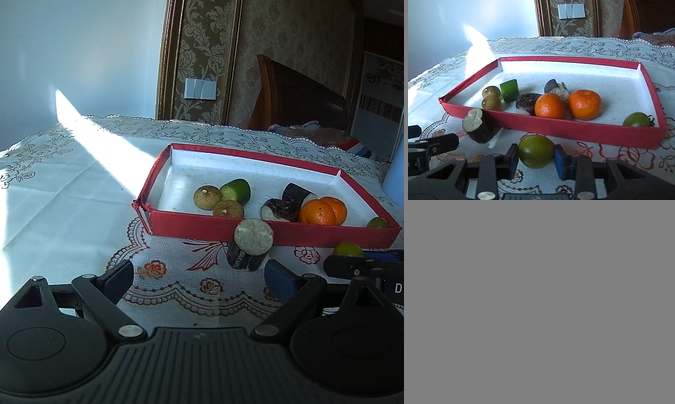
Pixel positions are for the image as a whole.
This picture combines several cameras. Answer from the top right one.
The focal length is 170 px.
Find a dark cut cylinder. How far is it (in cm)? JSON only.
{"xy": [478, 127], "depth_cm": 18.9}
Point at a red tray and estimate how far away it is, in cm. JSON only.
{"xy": [564, 127], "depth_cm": 17.7}
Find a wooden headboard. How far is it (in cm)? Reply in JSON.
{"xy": [659, 13], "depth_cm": 95.4}
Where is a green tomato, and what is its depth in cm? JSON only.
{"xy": [636, 119], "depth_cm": 15.8}
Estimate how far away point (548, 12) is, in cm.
81.9
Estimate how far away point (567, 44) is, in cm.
53.8
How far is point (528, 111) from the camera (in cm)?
21.9
